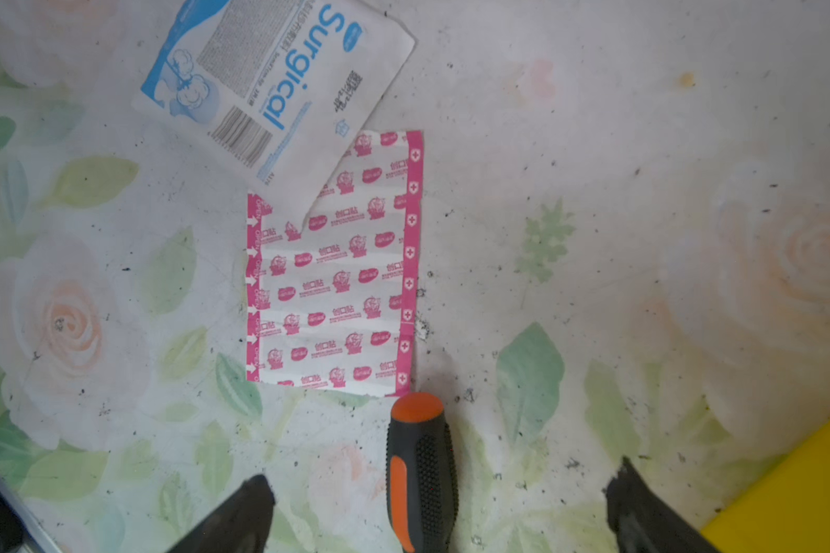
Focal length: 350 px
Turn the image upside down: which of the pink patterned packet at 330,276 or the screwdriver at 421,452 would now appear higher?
The screwdriver.
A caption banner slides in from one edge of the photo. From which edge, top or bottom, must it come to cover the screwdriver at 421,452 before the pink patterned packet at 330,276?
Bottom.
